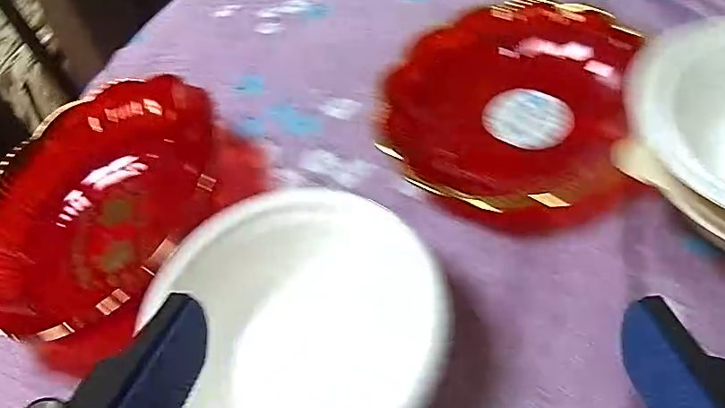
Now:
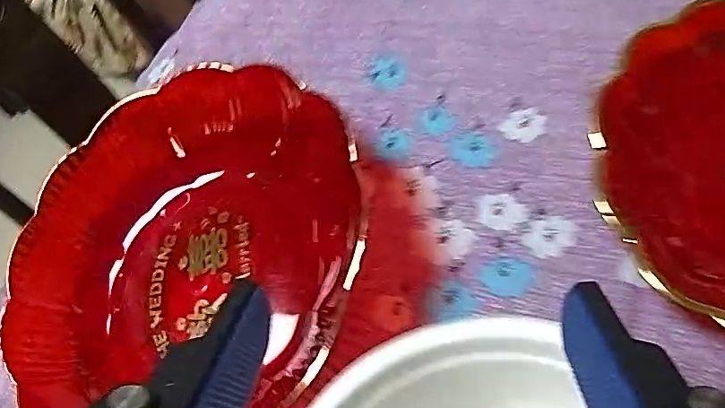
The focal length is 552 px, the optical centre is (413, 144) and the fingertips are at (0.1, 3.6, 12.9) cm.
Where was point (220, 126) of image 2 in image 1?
[131, 121]
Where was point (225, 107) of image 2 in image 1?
[135, 106]
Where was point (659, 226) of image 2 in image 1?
[428, 156]
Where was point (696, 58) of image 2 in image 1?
[463, 47]
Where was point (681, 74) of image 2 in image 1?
[451, 59]
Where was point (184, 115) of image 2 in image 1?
[105, 115]
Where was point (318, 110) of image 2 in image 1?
[193, 96]
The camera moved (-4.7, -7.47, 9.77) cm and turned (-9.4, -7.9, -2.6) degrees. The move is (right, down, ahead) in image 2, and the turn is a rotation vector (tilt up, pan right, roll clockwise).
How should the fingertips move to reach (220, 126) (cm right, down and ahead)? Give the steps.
Same point in image 1: (131, 121)
Lens distortion: noticeable, but triangulation still works here
Without the rotation = (131, 121) rotated by (9.4, 7.9, 2.6) degrees = (220, 22)
Shift in y = 22 - 126 = -104 px
Pixels from centre = 22 - 144 = -122 px
Depth = (focal length · move down - pixels from centre · move ahead) / shift = (552 · (-7.47) - (-122) · 9.77) / (-104) = (-4123.44 - (-1191.94)) / (-104) = -2931.5 / (-104) = 28.2 cm
Right of the camera ≈ -10.3 cm
Down from the camera ≈ -0.9 cm
From the fingertips = (right, down, depth) - fingertips = (-10.3, -0.9, 28.2) - (0.1, 3.6, 12.9) = (-10.4, -4.5, 15.3) cm
If I closed now, would that point be between the fingertips? no
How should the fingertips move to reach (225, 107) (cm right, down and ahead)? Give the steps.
Same point in image 1: (135, 106)
Lens distortion: noticeable, but triangulation still works here
Without the rotation = (135, 106) rotated by (9.4, 7.9, 2.6) degrees = (223, 7)
Shift in y = 7 - 107 = -100 px
Pixels from centre = 7 - 144 = -137 px
Depth = (focal length · move down - pixels from centre · move ahead) / shift = (552 · (-7.47) - (-137) · 9.77) / (-100) = (-4123.44 - (-1338.49)) / (-100) = -2784.95 / (-100) = 27.8 cm
Right of the camera ≈ -9.9 cm
Down from the camera ≈ -1.9 cm
From the fingertips = (right, down, depth) - fingertips = (-9.9, -1.9, 27.8) - (0.1, 3.6, 12.9) = (-10.0, -5.5, 14.9) cm
If I closed now, would that point be between the fingertips? no
